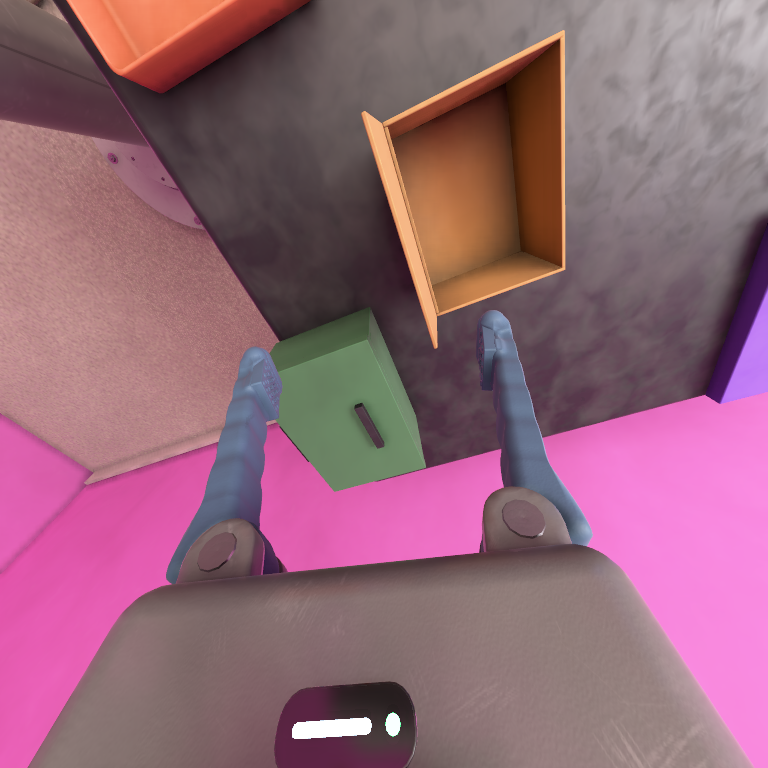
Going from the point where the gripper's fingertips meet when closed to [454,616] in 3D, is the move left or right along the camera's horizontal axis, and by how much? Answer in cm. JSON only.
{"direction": "right", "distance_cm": 1.8}

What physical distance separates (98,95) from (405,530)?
1.060 m

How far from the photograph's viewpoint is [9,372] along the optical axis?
1.264 meters

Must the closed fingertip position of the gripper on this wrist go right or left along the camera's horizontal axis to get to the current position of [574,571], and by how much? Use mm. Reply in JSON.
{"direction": "right", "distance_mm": 39}

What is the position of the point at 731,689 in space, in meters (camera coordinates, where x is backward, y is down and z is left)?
(-0.391, 0.428, -0.487)

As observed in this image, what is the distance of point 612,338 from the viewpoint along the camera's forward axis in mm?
394

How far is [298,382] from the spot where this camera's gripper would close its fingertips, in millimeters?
148

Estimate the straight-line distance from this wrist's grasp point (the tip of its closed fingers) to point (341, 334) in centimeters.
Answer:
15.1

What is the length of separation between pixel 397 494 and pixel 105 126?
102.3 centimetres

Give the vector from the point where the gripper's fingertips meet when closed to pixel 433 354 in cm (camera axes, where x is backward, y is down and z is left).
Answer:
(-22.4, -2.2, -7.7)

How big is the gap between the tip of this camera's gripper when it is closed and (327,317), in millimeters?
210

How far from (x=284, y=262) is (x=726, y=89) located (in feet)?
1.477

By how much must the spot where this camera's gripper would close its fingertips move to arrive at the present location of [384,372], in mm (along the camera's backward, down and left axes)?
(-128, 8, -7)

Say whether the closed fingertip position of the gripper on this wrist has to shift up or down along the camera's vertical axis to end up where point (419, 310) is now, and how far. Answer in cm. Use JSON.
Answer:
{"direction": "up", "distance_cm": 7.5}

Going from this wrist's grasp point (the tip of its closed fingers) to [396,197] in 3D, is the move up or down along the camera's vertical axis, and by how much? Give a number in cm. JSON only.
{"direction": "up", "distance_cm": 10.3}

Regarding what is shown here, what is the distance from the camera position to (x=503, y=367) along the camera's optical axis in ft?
0.399

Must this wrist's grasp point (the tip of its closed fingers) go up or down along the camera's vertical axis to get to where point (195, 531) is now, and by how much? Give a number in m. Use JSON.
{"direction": "down", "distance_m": 0.063}

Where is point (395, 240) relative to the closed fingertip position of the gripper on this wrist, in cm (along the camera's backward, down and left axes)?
(-13.9, -14.1, -1.9)

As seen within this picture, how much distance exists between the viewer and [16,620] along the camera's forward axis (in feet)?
3.251

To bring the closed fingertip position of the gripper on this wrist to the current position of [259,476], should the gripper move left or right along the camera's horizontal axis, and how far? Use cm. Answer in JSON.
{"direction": "left", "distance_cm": 4.5}
